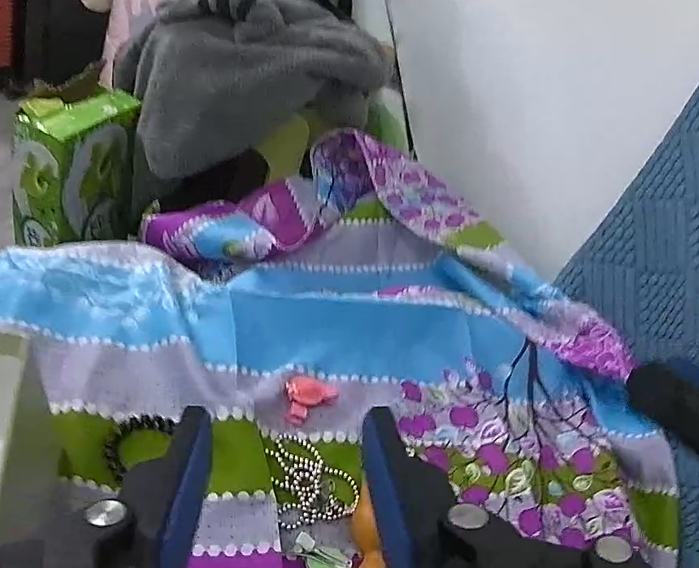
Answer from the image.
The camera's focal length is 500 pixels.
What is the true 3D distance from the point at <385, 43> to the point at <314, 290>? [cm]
approximately 52.0 cm
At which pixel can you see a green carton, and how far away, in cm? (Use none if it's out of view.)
<73, 164>, 60.5 cm
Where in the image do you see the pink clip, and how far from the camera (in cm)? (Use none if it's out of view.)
<310, 394>, 32.7 cm
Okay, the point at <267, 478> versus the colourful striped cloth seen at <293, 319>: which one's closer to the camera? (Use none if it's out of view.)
the point at <267, 478>
